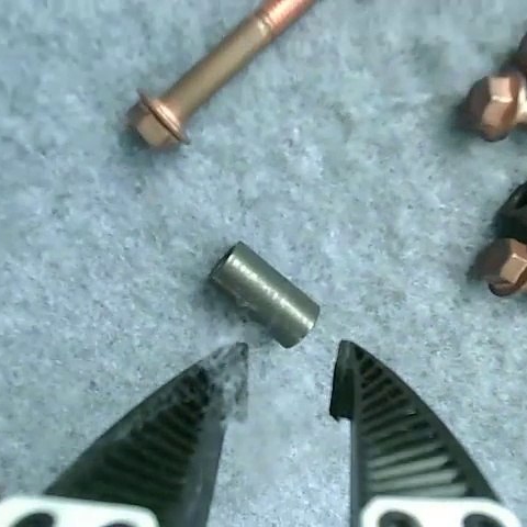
Give me a length estimate for the short grey metal sleeve. (Unit: cm) Roughly is fine. Answer: Approx. 3 centimetres
Report the depth value at the short grey metal sleeve. (Unit: cm) Roughly is fine. Answer: Approx. 15 centimetres
